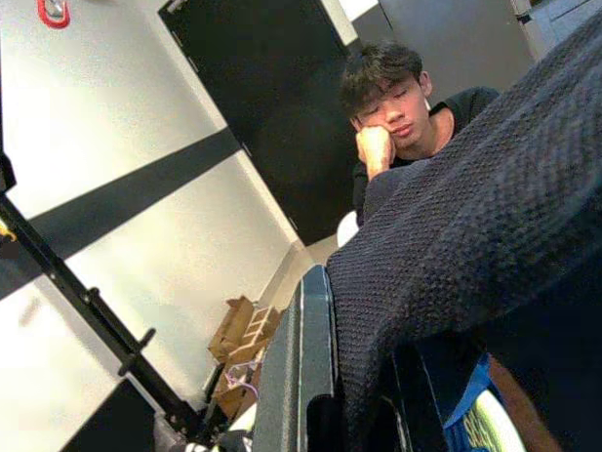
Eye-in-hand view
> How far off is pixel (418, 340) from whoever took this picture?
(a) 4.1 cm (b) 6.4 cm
b
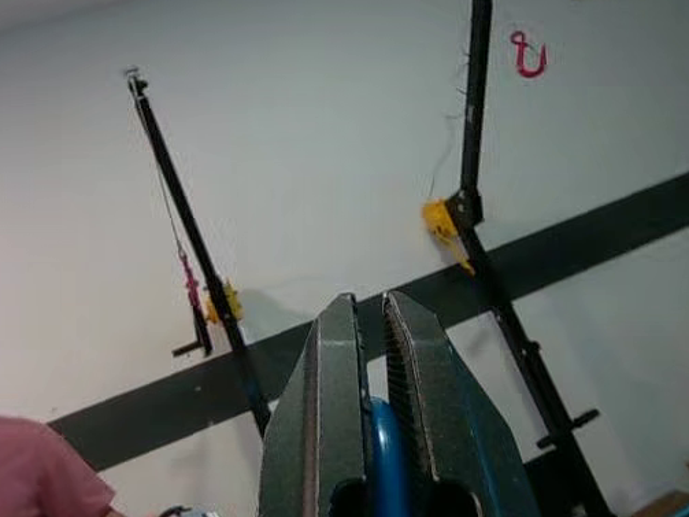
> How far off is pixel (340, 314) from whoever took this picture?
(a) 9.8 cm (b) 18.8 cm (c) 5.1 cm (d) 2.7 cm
a
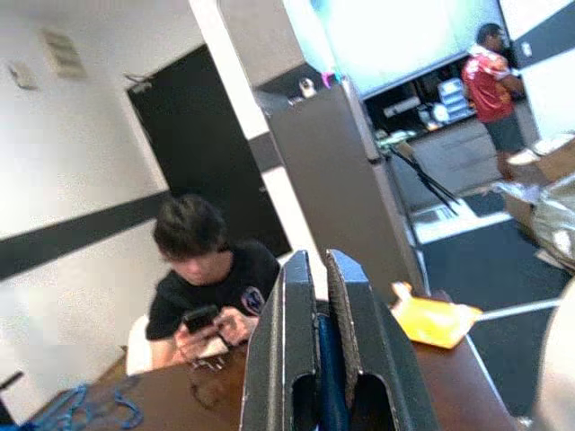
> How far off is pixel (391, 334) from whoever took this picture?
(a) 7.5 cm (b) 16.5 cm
a
